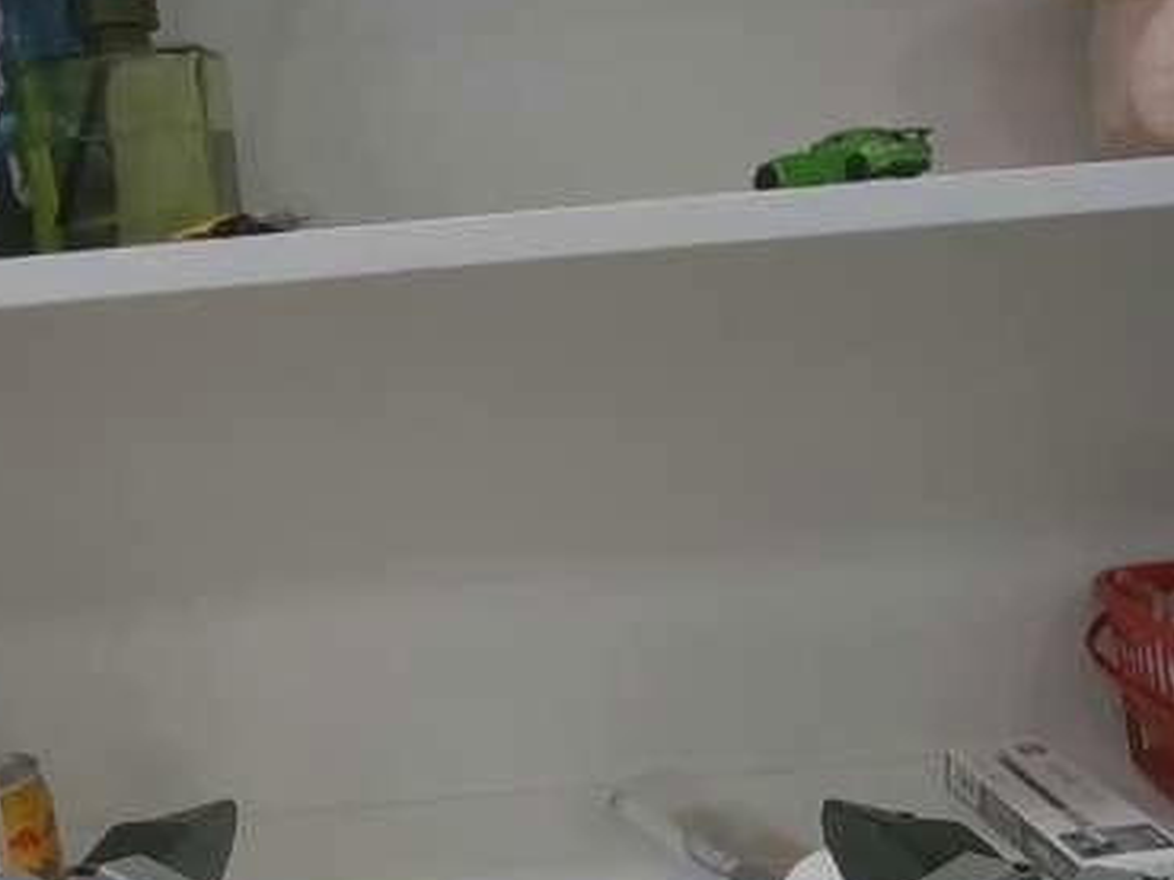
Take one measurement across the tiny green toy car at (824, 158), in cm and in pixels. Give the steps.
True size ≈ 7.3 cm
Edges: (765, 164), (933, 148)
Apparent size = sqrt((933 - 765)^2 + (164 - 148)^2) = 169 px
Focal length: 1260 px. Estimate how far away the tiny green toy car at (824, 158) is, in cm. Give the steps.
Distance = focal length * true size / apparent size = 1260 * 7.3 / 169 = 54.4 cm
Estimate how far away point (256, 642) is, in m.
0.758
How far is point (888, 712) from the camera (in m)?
0.772
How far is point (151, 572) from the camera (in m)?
0.747
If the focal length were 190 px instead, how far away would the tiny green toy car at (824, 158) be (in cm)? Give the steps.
Distance = focal length * true size / apparent size = 190 * 7.3 / 169 = 8.2 cm
